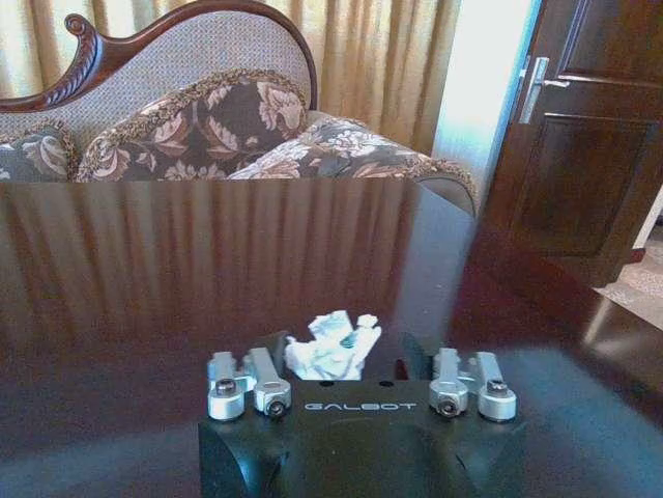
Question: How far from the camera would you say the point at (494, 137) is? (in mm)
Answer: 1669 mm

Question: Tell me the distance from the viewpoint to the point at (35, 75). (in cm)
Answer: 167.9 cm

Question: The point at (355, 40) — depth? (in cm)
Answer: 211.7 cm

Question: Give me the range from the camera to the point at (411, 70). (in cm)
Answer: 229.4 cm

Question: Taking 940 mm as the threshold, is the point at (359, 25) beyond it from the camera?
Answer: Yep

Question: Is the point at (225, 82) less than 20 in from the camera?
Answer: Nope

